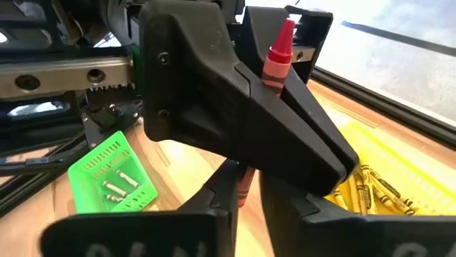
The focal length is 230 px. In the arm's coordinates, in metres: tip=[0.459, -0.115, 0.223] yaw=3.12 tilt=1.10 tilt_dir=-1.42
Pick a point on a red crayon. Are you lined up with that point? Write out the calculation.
Red crayon: at (278, 63)
Spot straight below the gripper: (254, 168)
Error right in the picture ≈ 0.021 m
Error up in the picture ≈ 0.010 m
Picture right, in the arm's axes = (cos(yaw), sin(yaw)) = (cos(3.12), sin(3.12)) = (-1.000, 0.022)
Picture up, in the arm's axes = (-sin(yaw), cos(yaw)) = (-0.022, -1.000)
Move = error right × picture right + error up × picture up = 0.021 × (-1.000, 0.022) + 0.010 × (-0.022, -1.000) = (-0.021, -0.010) m
Goal = tip + move = (0.459, -0.115) + (-0.021, -0.010) = (0.438, -0.125) m
Length of the move = √((-0.021)² + (-0.010)²) = 0.023 m
Lined up (within 0.02 m)? 0.023 ≥ 0.02, so no
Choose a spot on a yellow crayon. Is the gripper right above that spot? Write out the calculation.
Yellow crayon: at (339, 197)
Spot straight below the gripper: (254, 168)
Error right in the picture ≈ 0.062 m
Error up in the picture ≈ 0.070 m (measured parallel to the ground, though from here the point appears below the landing spot)
Picture right, in the arm's axes = (cos(yaw), sin(yaw)) = (cos(3.12), sin(3.12)) = (-1.000, 0.022)
Picture up, in the arm's axes = (-sin(yaw), cos(yaw)) = (-0.022, -1.000)
Move = error right × picture right + error up × picture up = 0.062 × (-1.000, 0.022) + 0.070 × (-0.022, -1.000) = (-0.064, -0.069) m
Goal = tip + move = (0.459, -0.115) + (-0.064, -0.069) = (0.395, -0.184) m
Length of the move = √((-0.064)² + (-0.069)²) = 0.094 m
Lined up (within 0.02 m)? 0.094 ≥ 0.02, so no
